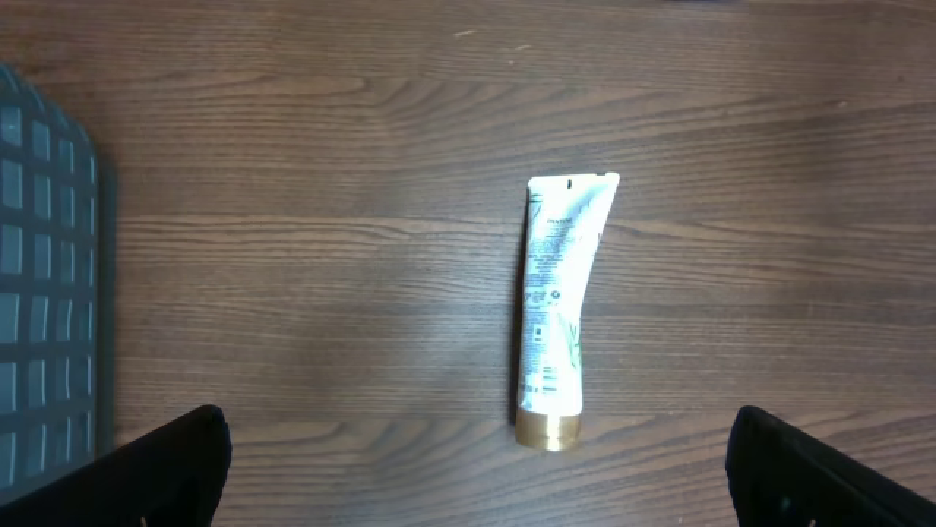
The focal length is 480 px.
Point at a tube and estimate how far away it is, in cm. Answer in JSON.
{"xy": [571, 198], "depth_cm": 37.3}
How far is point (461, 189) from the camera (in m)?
0.402
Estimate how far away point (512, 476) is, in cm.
37.5
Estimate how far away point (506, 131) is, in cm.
41.2
